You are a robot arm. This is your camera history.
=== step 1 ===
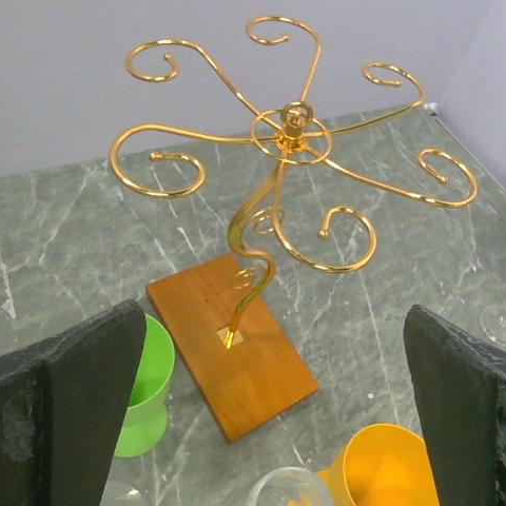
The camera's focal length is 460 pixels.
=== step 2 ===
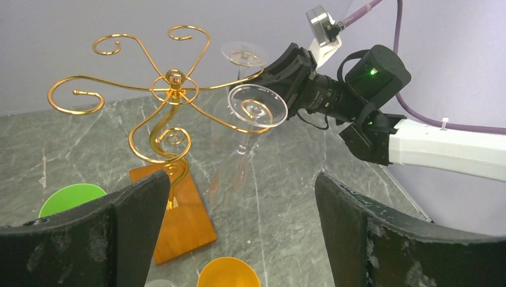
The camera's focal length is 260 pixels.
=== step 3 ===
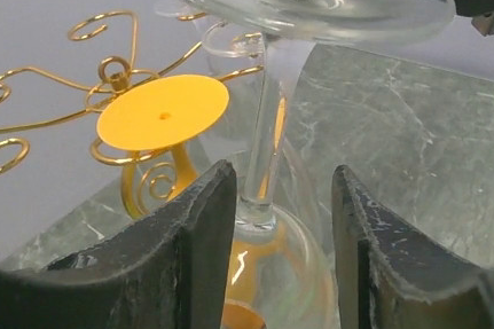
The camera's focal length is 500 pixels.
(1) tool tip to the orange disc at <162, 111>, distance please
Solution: 15.4 cm.
